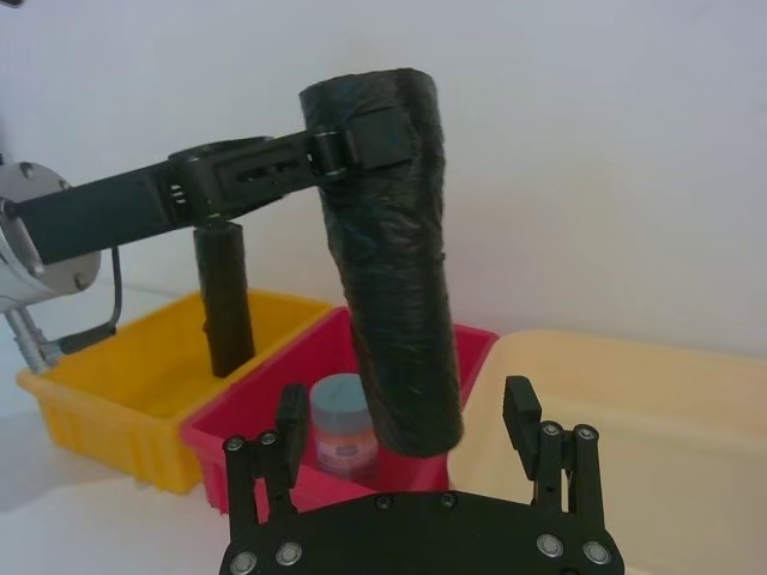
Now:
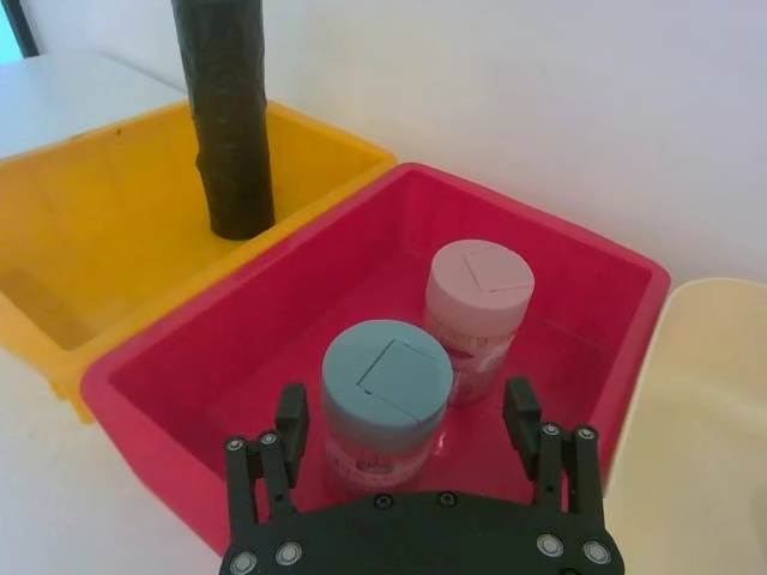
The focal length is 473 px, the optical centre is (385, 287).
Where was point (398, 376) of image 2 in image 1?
[352, 392]
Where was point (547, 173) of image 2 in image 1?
hidden
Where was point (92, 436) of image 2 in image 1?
[165, 498]
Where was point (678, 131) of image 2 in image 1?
[484, 259]
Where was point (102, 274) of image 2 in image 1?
[142, 413]
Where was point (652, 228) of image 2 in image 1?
[493, 315]
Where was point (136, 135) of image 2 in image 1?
[158, 319]
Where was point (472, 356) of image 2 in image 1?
hidden
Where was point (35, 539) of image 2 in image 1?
[143, 558]
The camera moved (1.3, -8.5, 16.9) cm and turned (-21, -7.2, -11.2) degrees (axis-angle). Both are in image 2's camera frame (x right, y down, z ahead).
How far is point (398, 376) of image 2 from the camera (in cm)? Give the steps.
In image 1: (352, 392)
Lens distortion: small
With the camera's turn undone = (352, 392) rotated by (21, 7.2, 11.2) degrees = (409, 215)
Shift in y = 215 - 376 = -161 px
Pixels from centre = 215 - 287 = -72 px
Depth = (focal length * move down - pixels from centre * move ahead) / shift = (473 * (-8.5) - (-72) * 16.9) / (-161) = (-4020.5 - (-1216.8)) / (-161) = -2803.7 / (-161) = 17.4 cm
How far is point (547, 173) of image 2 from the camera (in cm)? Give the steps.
In image 1: hidden, so can't triangulate
Depth ~ 33.5 cm
